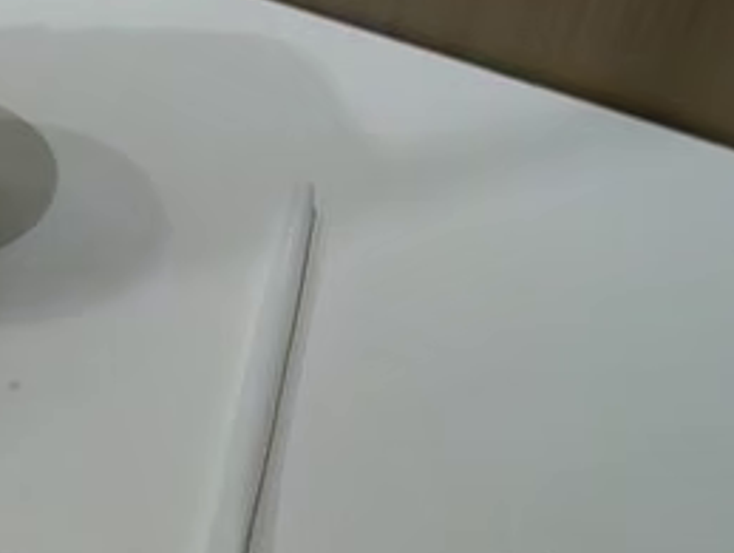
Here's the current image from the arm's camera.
distance camera to the straw near x=259, y=398 (centimeters)	27
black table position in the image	not in this picture
